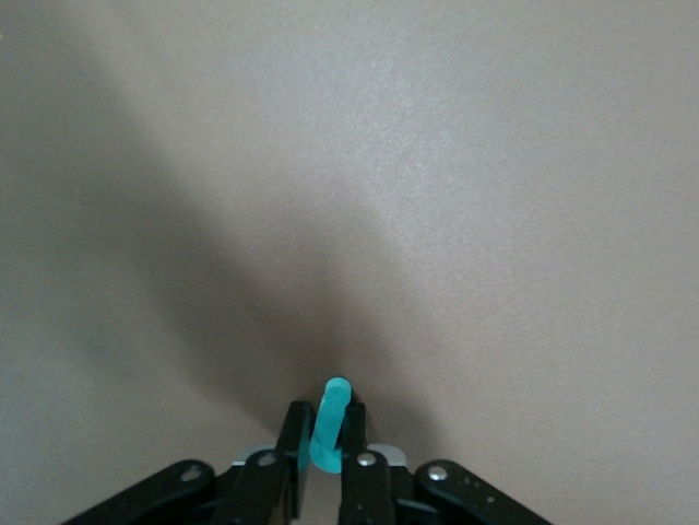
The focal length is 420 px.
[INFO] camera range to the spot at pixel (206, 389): 154 millimeters
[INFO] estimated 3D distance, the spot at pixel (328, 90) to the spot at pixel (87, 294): 110 millimeters
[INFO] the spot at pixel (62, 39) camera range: 138 millimeters
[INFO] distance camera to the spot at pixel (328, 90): 143 millimeters
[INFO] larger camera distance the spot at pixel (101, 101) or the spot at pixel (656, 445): the spot at pixel (656, 445)
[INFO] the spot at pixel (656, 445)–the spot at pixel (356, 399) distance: 120 millimeters
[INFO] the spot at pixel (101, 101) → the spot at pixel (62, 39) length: 22 millimeters
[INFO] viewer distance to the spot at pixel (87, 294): 148 millimeters
